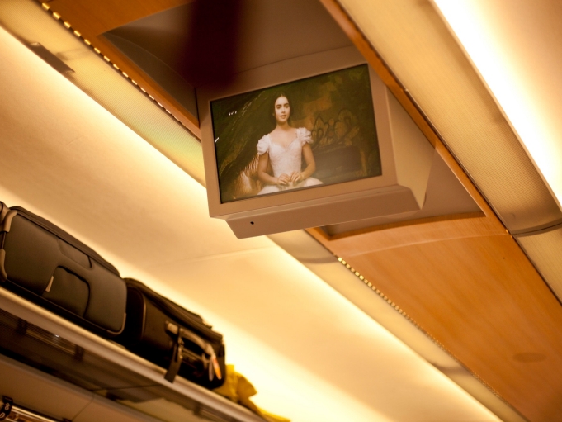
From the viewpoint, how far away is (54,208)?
9.54 ft

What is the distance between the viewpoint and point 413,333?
3890mm

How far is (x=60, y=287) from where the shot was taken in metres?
2.15

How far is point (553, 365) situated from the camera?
13.8ft

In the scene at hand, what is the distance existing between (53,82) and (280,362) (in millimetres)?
3055

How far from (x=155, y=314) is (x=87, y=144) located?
80cm

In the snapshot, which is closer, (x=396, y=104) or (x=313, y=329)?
(x=396, y=104)

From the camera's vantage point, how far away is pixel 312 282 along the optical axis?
3.54 meters

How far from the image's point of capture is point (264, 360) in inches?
181

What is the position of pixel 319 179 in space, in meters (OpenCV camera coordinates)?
(0.11, -0.09, 1.73)

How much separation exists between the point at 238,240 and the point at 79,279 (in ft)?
3.43

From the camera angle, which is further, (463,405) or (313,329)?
(463,405)

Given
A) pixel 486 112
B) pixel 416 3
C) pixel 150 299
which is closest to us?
pixel 416 3

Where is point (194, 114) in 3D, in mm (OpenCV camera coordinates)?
(-283, -315, 2006)

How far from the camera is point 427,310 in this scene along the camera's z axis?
11.5 feet

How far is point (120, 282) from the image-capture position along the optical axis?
2489 millimetres

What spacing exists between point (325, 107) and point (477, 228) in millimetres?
1199

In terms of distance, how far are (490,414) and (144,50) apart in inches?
198

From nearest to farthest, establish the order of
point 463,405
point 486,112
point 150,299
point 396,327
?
point 486,112 → point 150,299 → point 396,327 → point 463,405

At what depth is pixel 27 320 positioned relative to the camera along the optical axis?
196 cm

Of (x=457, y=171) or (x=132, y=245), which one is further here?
(x=132, y=245)

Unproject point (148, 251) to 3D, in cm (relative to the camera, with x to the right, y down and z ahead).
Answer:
(-70, 21, 326)

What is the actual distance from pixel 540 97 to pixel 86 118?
1668 millimetres
